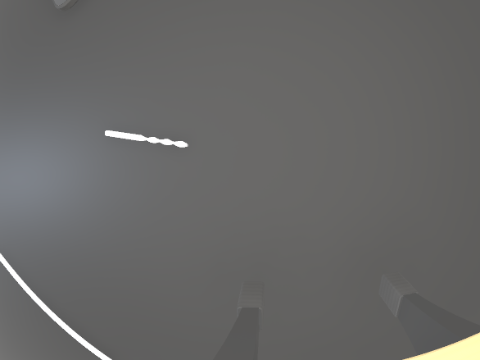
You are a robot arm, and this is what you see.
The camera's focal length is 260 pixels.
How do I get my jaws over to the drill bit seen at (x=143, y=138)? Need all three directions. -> left: 9 cm, then up: 7 cm, then forward: 1 cm
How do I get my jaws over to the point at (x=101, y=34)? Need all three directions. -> left: 12 cm, then up: 13 cm, then forward: 2 cm
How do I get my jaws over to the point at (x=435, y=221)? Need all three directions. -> right: 7 cm, then up: 2 cm, then forward: 2 cm
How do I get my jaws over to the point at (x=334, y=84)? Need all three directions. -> right: 1 cm, then up: 10 cm, then forward: 2 cm
